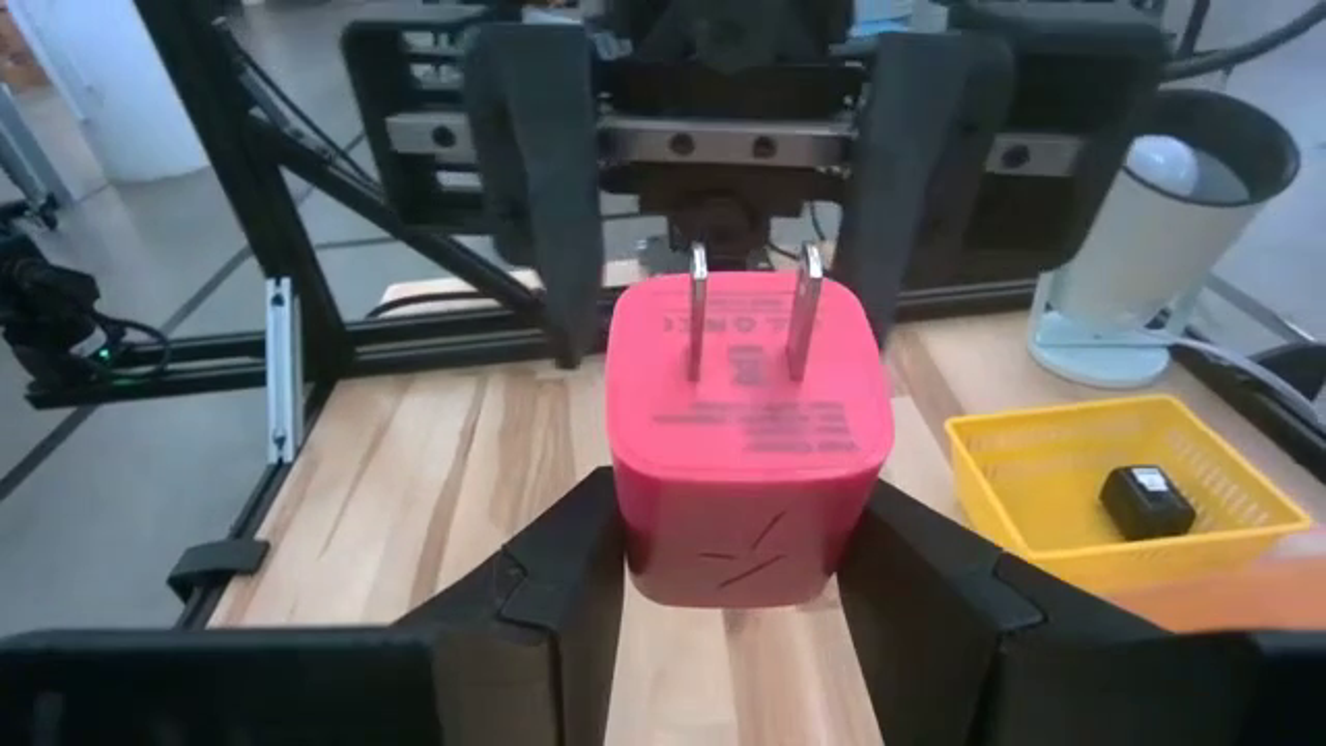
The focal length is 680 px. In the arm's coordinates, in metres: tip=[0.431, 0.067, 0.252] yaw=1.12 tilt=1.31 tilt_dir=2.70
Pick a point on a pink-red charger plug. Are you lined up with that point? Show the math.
Pink-red charger plug: at (748, 448)
Where the gripper would land if lowered vertically: (732, 493)
Gap right in the picture ≈ -0.001 m
Gap up in the picture ≈ -0.021 m (measured in the arm's xy plane; from this camera angle, the point appears above the landing spot)
Picture right, in the arm's axes = (cos(yaw), sin(yaw)) = (cos(1.12), sin(1.12)) = (0.436, 0.900)
Picture up, in the arm's axes = (-sin(yaw), cos(yaw)) = (-0.900, 0.436)
Move = gap right · picture right + gap up · picture up = -0.001 · (0.436, 0.900) + (-0.021) · (-0.900, 0.436) = (0.018, -0.010) m
New position = tip + move = (0.431, 0.067) + (0.018, -0.010) = (0.449, 0.057) m
Distance to move = √(0.018² + (-0.010)²) = 0.021 m
Lined up (within 0.02 m)? 0.021 ≥ 0.02, so no
